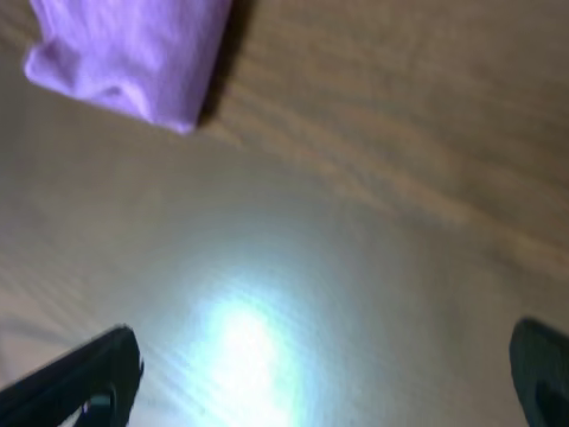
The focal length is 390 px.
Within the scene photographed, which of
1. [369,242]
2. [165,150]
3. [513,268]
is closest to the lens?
[513,268]

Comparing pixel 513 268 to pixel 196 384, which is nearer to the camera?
pixel 513 268

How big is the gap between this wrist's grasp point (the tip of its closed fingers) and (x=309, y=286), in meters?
0.14

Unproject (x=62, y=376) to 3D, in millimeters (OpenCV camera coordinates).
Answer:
(-40, 30, 73)

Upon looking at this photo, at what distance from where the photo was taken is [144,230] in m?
0.28

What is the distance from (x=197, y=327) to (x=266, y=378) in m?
0.06

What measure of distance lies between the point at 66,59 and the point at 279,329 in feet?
0.79

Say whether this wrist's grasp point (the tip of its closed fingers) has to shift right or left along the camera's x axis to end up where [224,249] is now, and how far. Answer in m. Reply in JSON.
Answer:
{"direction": "left", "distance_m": 0.046}

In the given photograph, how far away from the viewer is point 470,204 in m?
0.20

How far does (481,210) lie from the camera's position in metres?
0.20

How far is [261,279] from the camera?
0.25m

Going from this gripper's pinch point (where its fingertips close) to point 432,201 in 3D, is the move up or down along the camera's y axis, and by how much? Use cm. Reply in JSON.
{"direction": "up", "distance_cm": 4.1}

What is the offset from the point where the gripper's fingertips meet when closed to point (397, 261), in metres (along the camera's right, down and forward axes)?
(0.057, -0.007, 0.119)

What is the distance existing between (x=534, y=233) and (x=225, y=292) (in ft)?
0.60

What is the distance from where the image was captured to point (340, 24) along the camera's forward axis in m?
0.24

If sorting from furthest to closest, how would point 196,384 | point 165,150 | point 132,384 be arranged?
point 165,150 > point 196,384 > point 132,384

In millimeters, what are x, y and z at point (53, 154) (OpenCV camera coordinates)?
(-184, -47, 322)

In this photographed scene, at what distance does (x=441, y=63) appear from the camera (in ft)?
0.69

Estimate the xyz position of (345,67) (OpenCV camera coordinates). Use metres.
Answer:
(0.038, -0.090, 0.233)

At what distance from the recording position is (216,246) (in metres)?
0.26

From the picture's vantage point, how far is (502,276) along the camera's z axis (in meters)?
0.19

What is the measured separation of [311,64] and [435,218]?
0.403 ft

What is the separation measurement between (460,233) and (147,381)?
0.23m

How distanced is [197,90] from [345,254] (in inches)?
5.65

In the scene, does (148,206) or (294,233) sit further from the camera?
(148,206)

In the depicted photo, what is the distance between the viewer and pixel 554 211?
184 millimetres
